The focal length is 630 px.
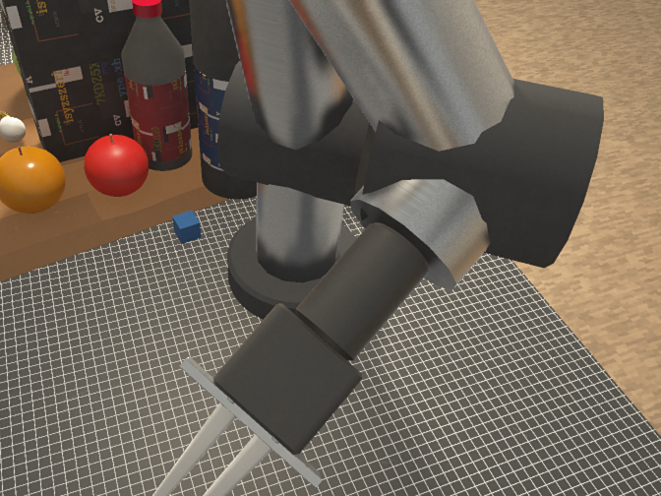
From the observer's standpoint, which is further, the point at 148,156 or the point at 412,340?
the point at 148,156

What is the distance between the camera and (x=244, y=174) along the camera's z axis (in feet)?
1.70

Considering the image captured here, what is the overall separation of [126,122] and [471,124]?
54.7 centimetres

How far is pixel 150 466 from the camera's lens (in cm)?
49.7

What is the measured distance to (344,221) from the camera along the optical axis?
72.4cm

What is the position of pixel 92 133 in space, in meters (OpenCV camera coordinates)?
(-0.291, -0.140, 0.751)

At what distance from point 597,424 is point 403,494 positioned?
192mm

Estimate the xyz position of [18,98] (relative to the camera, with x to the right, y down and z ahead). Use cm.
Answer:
(-43.1, -20.6, 84.3)

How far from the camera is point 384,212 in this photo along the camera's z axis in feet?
1.15

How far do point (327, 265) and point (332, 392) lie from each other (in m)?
0.26

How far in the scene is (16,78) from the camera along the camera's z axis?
2.883 ft

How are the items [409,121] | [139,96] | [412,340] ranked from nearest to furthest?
[409,121]
[412,340]
[139,96]

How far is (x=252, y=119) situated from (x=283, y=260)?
0.15 m

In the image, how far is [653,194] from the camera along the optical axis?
181.9 centimetres

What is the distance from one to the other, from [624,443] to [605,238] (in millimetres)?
1218

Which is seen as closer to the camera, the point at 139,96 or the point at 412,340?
the point at 412,340

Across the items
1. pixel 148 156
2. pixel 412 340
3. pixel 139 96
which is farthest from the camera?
pixel 148 156

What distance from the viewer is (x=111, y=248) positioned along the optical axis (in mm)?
661

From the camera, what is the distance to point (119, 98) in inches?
29.16

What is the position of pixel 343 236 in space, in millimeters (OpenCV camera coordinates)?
(14, -12, 655)

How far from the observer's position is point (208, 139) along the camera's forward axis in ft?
2.25

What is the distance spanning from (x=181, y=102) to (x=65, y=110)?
137mm
